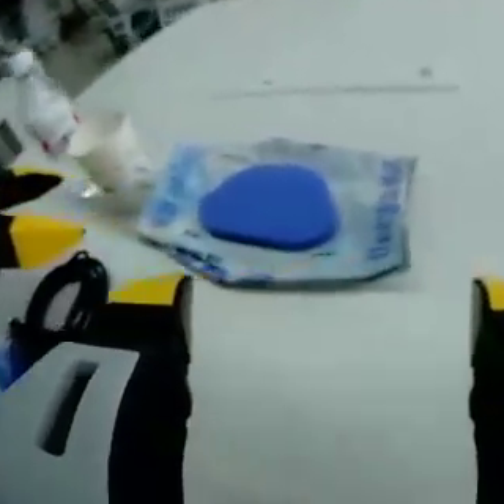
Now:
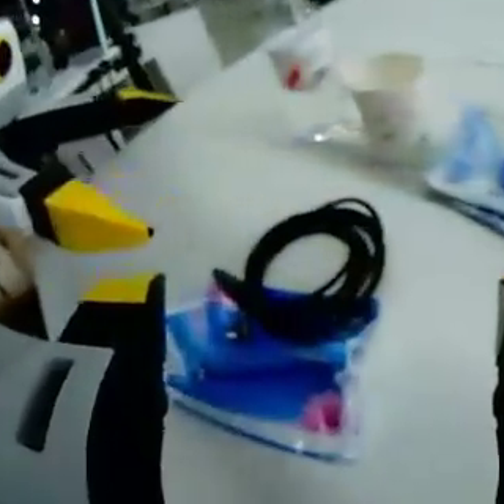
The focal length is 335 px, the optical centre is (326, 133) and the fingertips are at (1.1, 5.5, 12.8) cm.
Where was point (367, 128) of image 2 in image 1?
[97, 184]
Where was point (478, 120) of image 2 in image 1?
[192, 159]
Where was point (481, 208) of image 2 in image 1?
[178, 249]
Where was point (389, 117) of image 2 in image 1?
[106, 172]
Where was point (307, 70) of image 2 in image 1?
[53, 137]
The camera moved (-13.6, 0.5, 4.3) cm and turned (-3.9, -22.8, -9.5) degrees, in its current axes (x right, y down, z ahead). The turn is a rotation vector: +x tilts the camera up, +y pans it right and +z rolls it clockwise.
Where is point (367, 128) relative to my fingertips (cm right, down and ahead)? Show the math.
In image 1: (97, 184)
Lens distortion: too large to triangulate
Depth by eye ≈ 27.9 cm
Right of the camera = (x - centre x) × depth / focal length = (367 - 326) × 27.9 / 335 = 3.4 cm
Down from the camera = (y - centre y) × depth / focal length = (128 - 133) × 27.9 / 335 = -0.4 cm
Offset = (right, down, depth) - fingertips = (3.4, -0.4, 27.9) - (1.1, 5.5, 12.8) = (2.3, -5.9, 15.1) cm
Between the fingers? no
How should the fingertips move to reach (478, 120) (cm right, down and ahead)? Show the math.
In image 1: (192, 159)
Lens distortion: too large to triangulate
Depth by eye ≈ 26.9 cm
Right of the camera ≈ 13.1 cm
Down from the camera ≈ -1.1 cm
Offset = (right, down, depth) - fingertips = (13.1, -1.1, 26.9) - (1.1, 5.5, 12.8) = (12.0, -6.6, 14.1) cm
Between the fingers? no
